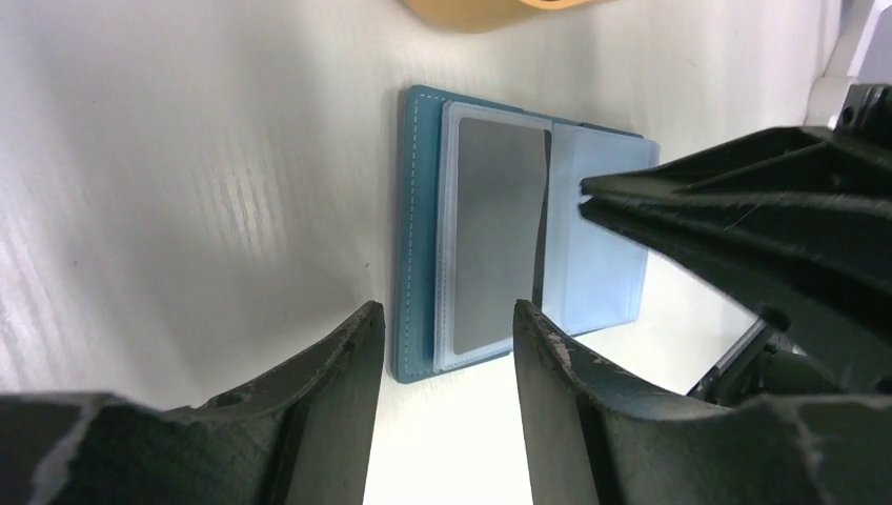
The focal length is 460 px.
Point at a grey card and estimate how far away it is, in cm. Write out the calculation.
Location: (503, 168)
Opposite edges: (497, 341), (504, 124)
Span in pixels = √((504 - 497)² + (341 - 124)²) = 217 px
True span ≈ 8.6 cm
Depth = focal length × true span / span in pixels = 460 × 8.6 / 217 = 18.2 cm
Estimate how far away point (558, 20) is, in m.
0.197
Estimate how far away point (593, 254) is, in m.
0.221
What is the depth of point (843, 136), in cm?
15.3
